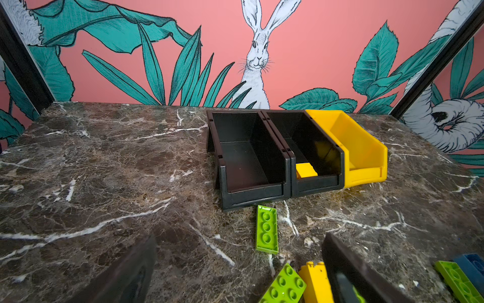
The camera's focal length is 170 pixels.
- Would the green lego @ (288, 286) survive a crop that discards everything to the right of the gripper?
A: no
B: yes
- A: no
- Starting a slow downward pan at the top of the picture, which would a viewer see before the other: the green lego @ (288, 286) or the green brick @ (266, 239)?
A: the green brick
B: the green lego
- A: the green brick
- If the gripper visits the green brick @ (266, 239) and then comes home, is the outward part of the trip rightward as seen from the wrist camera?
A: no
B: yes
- B: yes
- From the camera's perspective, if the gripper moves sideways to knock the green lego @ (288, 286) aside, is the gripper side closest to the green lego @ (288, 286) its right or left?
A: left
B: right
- B: right
